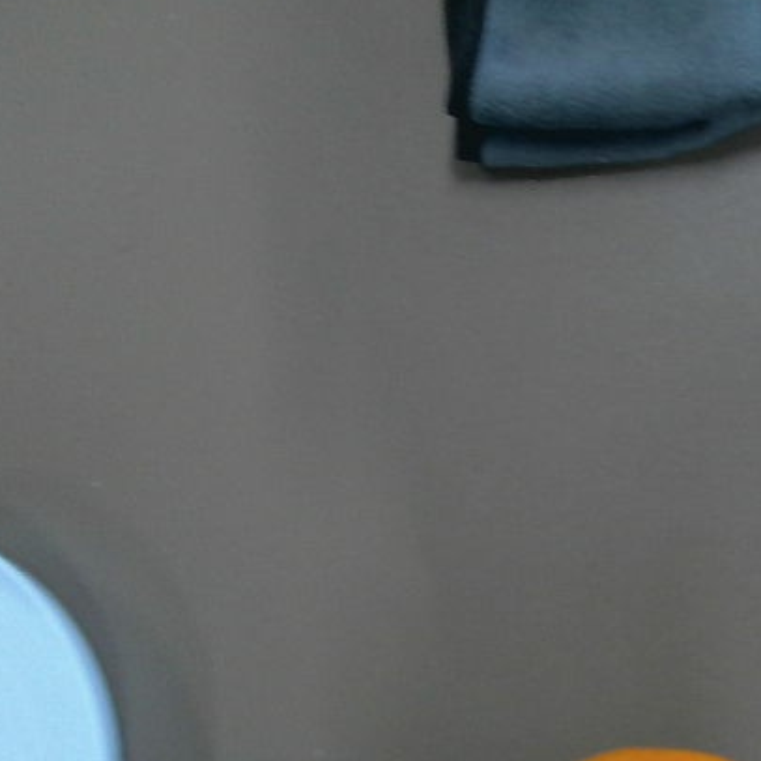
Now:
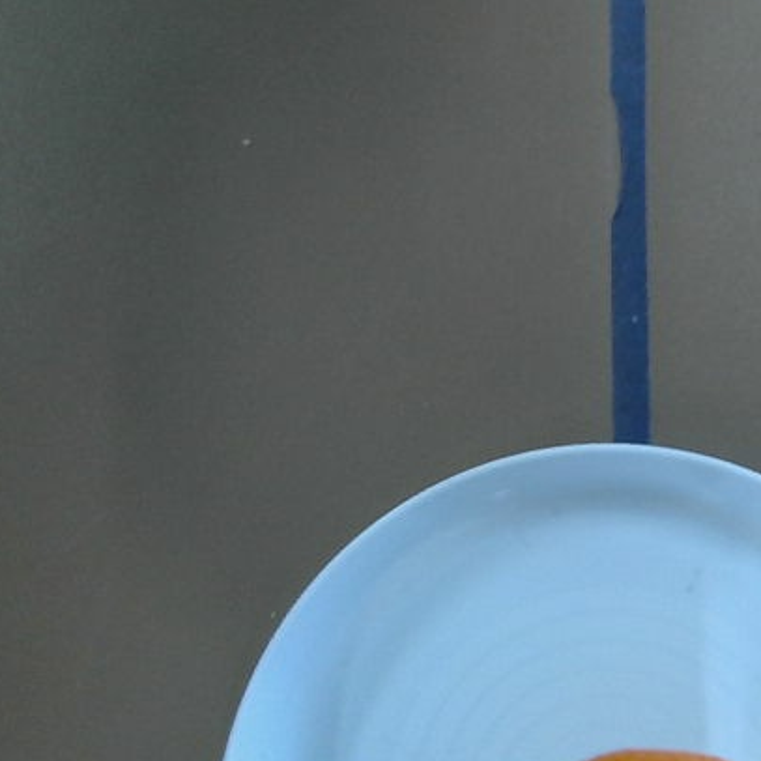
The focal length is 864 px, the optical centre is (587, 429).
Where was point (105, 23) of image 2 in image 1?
out of view
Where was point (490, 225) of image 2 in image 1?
out of view
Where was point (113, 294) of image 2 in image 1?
out of view
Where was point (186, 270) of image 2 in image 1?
out of view
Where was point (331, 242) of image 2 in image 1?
out of view
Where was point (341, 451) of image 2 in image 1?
out of view
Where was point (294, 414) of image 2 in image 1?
out of view
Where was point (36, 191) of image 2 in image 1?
out of view
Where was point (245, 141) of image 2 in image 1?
out of view
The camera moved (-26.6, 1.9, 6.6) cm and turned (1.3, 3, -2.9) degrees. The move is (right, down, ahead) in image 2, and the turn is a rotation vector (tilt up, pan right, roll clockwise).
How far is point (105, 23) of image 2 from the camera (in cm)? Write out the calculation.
Same point in image 1: out of view, so can't triangulate
Depth ≈ 25.6 cm
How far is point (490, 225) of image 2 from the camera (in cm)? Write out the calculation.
Same point in image 1: out of view, so can't triangulate
Depth ≈ 24.1 cm
